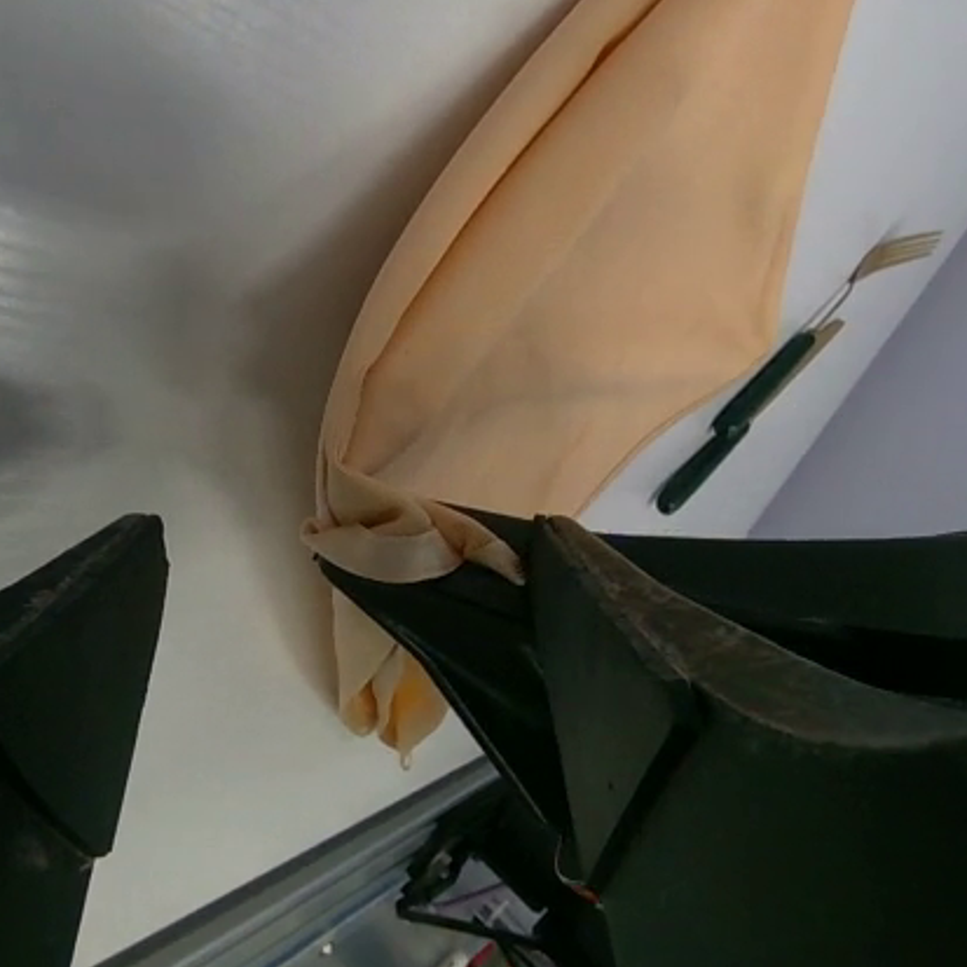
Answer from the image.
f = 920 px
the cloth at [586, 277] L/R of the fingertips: right
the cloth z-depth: 25 centimetres
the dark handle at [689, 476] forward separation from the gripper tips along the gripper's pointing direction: 20 centimetres
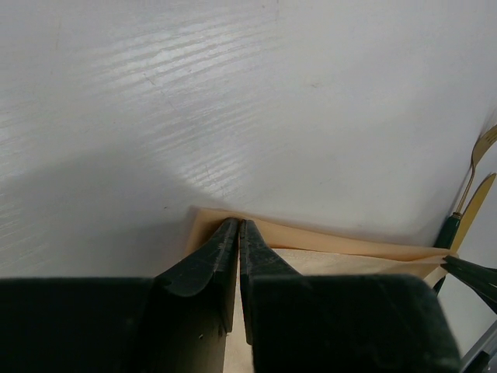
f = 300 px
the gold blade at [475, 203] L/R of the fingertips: right
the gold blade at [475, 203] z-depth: 30 centimetres
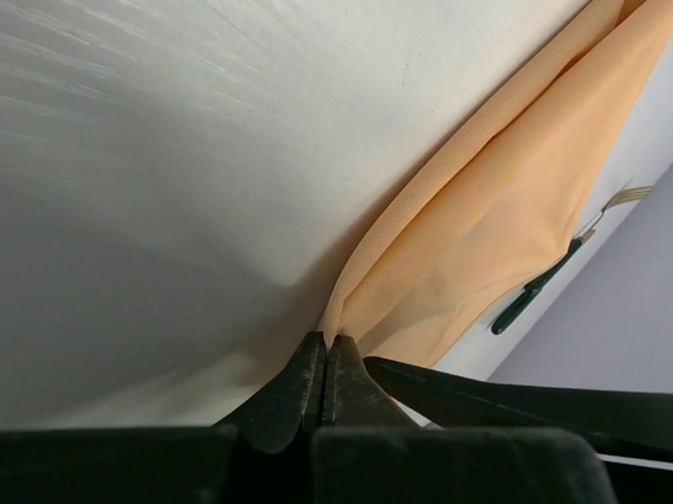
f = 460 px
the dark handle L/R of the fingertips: right
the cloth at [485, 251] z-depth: 23 centimetres
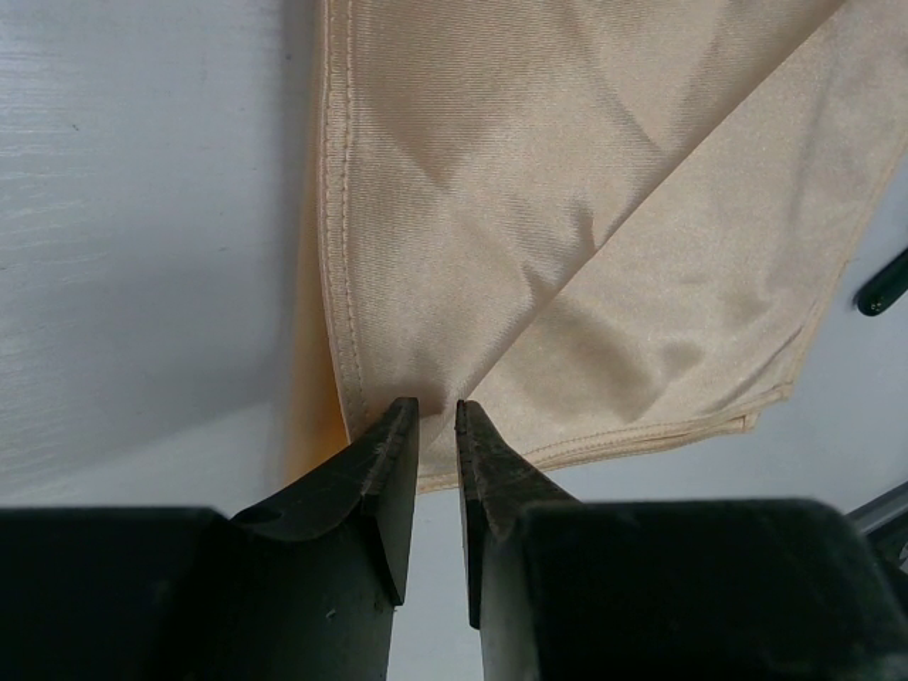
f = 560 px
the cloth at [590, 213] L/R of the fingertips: right
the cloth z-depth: 17 centimetres
